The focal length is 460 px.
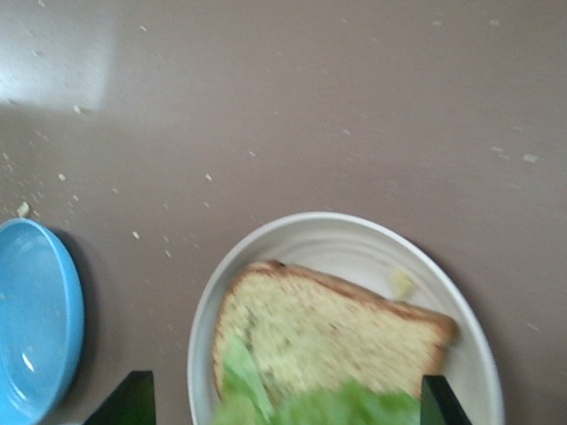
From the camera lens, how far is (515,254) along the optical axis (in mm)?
221

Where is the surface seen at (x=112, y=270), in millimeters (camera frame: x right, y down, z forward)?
(-151, 51, 415)

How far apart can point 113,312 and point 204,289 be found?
11.2cm

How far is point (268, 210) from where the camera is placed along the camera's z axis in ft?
1.043

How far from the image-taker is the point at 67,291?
0.403 m

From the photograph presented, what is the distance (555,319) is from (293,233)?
149 mm

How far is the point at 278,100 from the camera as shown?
1.061 ft

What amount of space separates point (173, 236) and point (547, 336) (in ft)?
0.897

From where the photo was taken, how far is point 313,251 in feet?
0.911

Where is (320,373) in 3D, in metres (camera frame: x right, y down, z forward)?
(0.021, 0.092, 0.256)

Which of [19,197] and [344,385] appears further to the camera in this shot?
[19,197]

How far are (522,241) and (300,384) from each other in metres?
0.146

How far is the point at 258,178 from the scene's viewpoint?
0.327 meters

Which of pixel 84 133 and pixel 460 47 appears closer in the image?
pixel 460 47

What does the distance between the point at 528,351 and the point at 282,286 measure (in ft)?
0.451

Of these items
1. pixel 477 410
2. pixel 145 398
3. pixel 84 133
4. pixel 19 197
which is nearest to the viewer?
pixel 145 398

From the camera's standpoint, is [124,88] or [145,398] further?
[124,88]

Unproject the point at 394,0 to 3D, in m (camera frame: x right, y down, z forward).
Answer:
(0.069, -0.131, 0.277)

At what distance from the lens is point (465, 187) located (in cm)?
24.0

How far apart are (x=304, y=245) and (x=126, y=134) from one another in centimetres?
22.9

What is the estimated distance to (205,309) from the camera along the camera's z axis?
1.008ft

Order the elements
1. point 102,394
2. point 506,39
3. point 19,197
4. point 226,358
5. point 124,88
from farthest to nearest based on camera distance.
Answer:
point 19,197 > point 124,88 > point 102,394 > point 226,358 > point 506,39

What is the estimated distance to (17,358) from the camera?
0.489 metres
